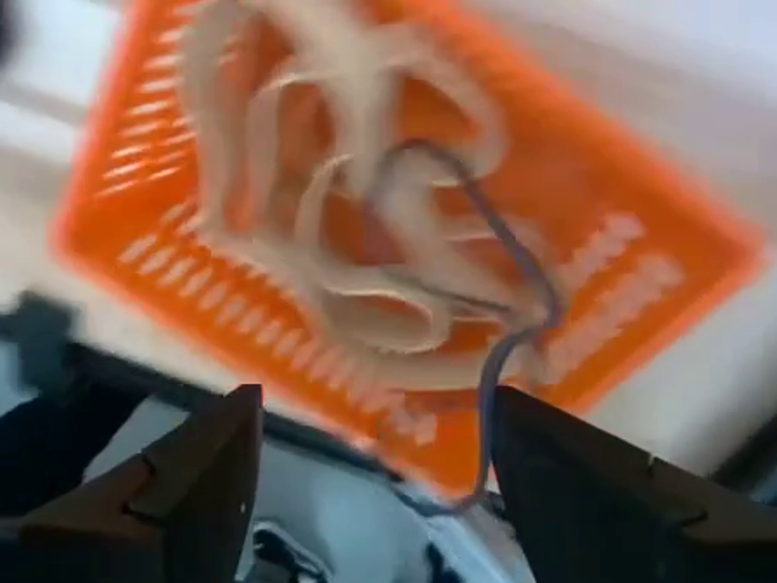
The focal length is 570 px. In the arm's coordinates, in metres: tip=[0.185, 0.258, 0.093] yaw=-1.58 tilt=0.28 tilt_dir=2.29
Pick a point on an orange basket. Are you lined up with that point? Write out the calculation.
Orange basket: pixel (654, 255)
Going straight down, the gripper lands at: (407, 254)
Offset right in the picture ≈ 0.067 m
Offset up in the picture ≈ 0.006 m
Picture right, in the arm's axes = (cos(yaw), sin(yaw)) = (cos(-1.58), sin(-1.58)) = (-0.009, -1.000)
Picture up, in the arm's axes = (-sin(yaw), cos(yaw)) = (1.000, -0.009)
Move = offset right * picture right + offset up * picture up = 0.067 * (-0.009, -1.000) + 0.006 * (1.000, -0.009) = (0.005, -0.067) m
New position = tip + move = (0.185, 0.258) + (0.005, -0.067) = (0.190, 0.191) m
Length of the move = sqrt(0.005^2 + (-0.067)^2) = 0.067 m
Lined up (within 0.02 m)? 0.067 >= 0.02, so no
